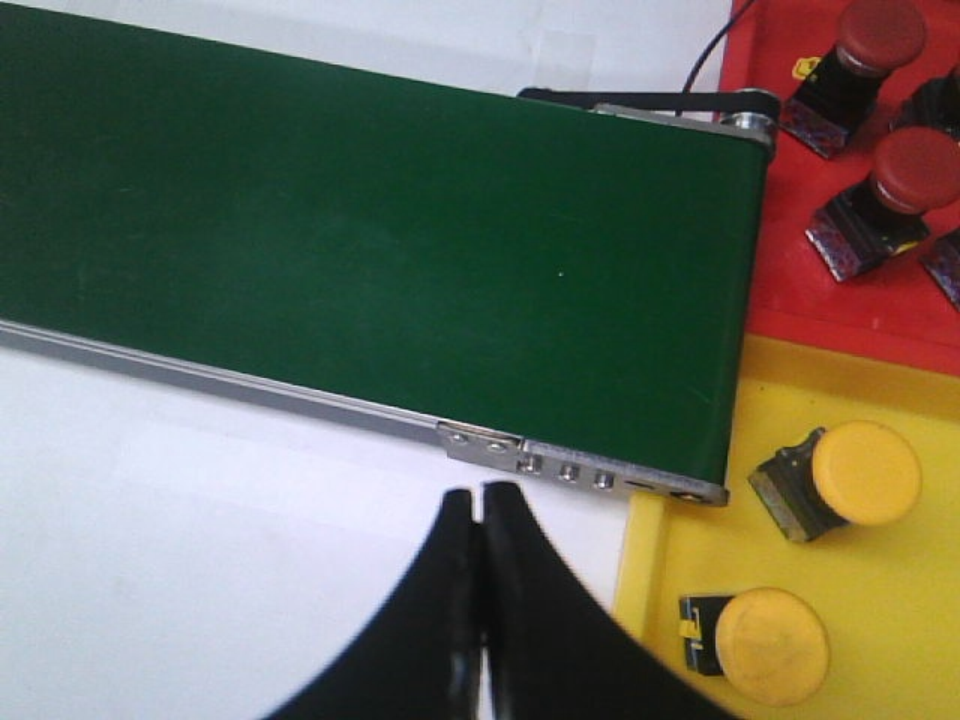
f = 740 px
Which way should the camera turn, left or right, for the red tray at (888, 314) to still be visible after whatever is at the centre of the current view has left the frame? Return JSON.
Answer: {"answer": "right"}
Is the long green conveyor belt at (477, 263)'s pixel column index in the image lower than the yellow button at (864, 465)'s? Return JSON.
Answer: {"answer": "yes"}
